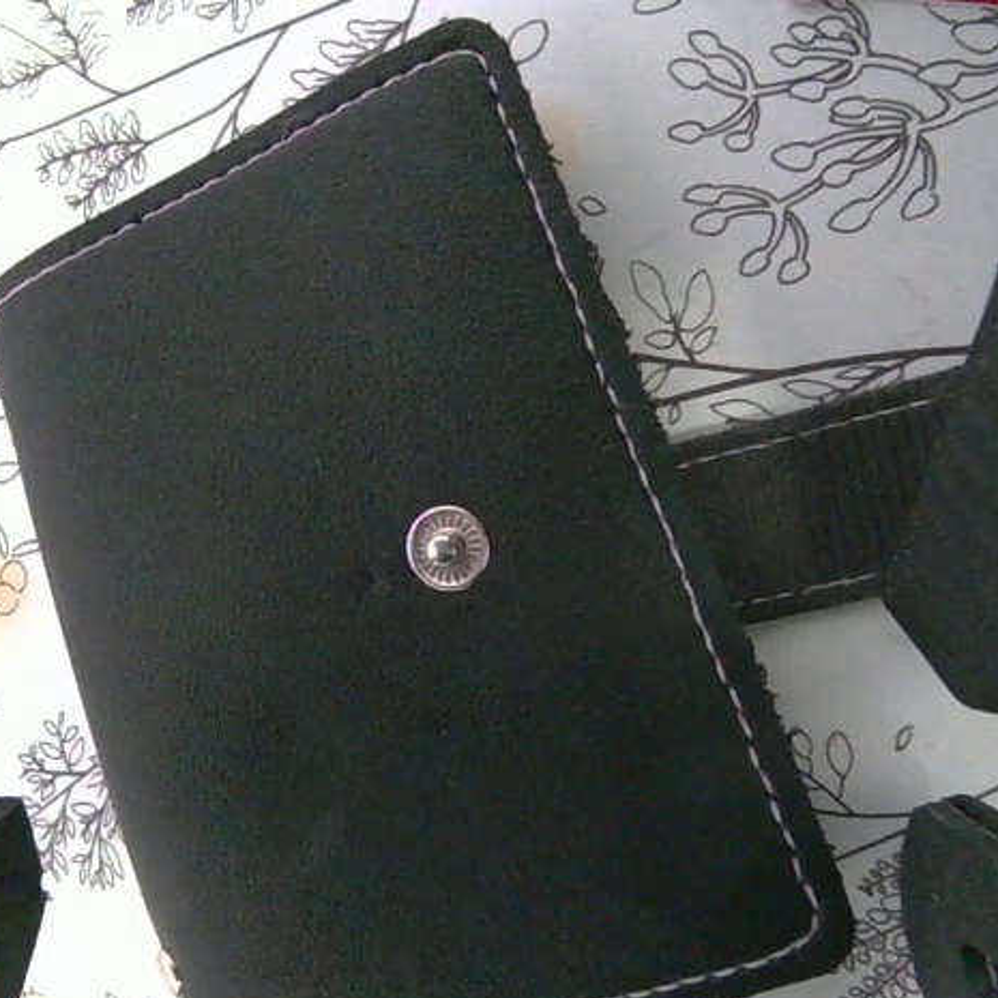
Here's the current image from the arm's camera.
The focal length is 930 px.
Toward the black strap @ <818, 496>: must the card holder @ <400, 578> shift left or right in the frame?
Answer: Right
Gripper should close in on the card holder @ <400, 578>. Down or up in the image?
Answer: Up
